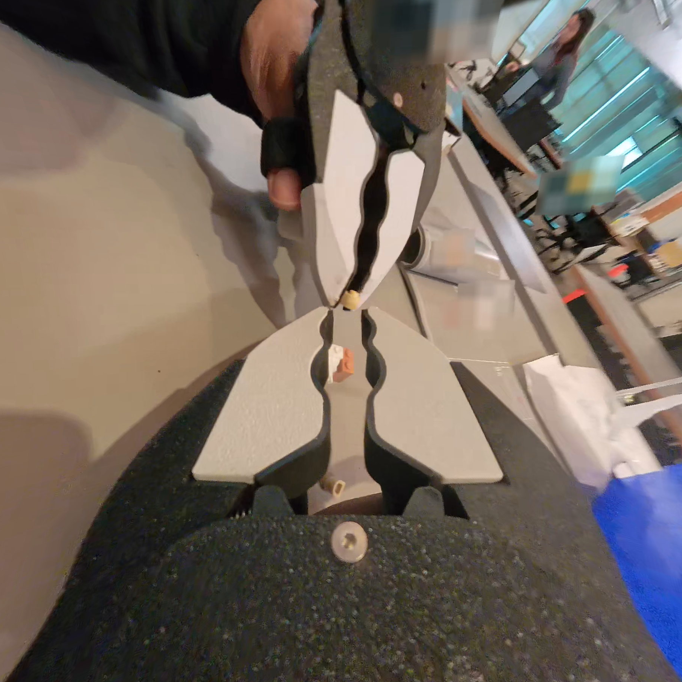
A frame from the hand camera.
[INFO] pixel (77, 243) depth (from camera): 14.7 centimeters
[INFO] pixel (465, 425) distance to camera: 7.5 centimeters
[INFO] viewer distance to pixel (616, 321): 136.4 centimeters
